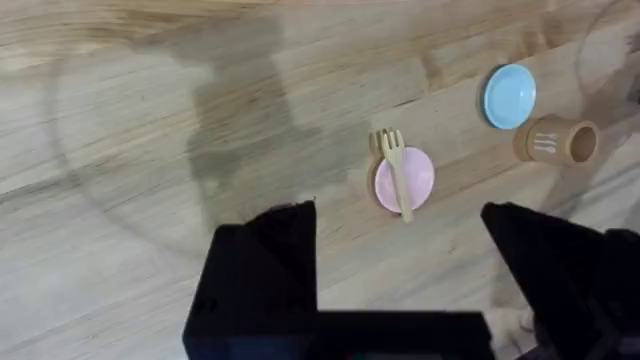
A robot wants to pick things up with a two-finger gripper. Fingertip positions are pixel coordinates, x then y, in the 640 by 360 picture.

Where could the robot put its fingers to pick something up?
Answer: [[382, 212], [410, 141]]

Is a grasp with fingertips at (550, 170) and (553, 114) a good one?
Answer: Yes

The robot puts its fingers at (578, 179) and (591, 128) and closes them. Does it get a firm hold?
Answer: No

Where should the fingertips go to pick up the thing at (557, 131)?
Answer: [[553, 171], [567, 111]]

